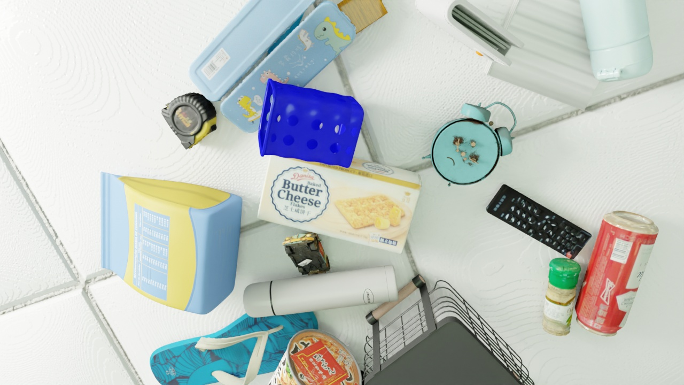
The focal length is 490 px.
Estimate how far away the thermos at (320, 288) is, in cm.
72.0
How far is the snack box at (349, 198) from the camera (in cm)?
67.6
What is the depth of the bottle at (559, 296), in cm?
71.1
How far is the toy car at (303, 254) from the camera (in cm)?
70.3
